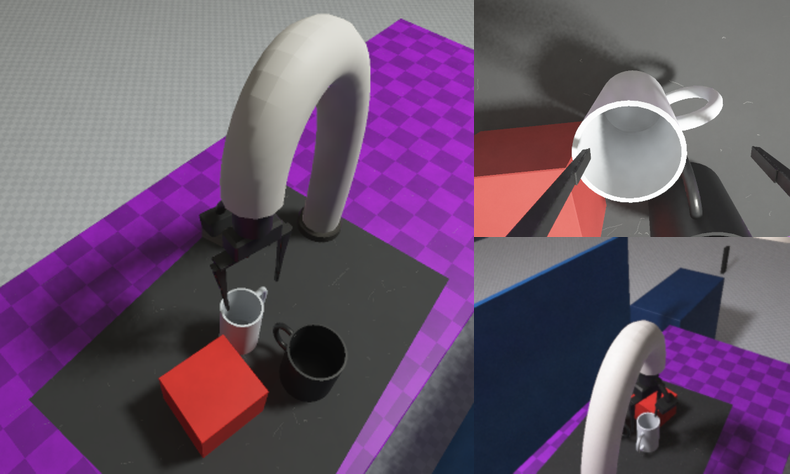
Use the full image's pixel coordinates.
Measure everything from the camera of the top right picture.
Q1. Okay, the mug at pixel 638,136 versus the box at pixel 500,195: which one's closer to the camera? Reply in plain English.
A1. Of the two, the mug at pixel 638,136 and the box at pixel 500,195, the one nearest the camera is the box.

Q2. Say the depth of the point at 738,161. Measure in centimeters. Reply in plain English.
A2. The point at 738,161 lies at roughly 25 centimetres from the camera.

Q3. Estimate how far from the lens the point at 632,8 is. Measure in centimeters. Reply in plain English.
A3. The scene depth at the point at 632,8 is 20 centimetres.

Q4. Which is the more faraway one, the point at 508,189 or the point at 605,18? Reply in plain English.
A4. Of the two, the point at 508,189 and the point at 605,18, the farther is the point at 605,18.

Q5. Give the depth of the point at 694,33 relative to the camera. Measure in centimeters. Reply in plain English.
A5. The camera sees the point at 694,33 at a depth of 21 centimetres.

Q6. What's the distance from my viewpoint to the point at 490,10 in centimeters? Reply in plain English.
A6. The distance from the camera to the point at 490,10 is 21 centimetres.

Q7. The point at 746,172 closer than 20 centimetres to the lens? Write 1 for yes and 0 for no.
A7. 0

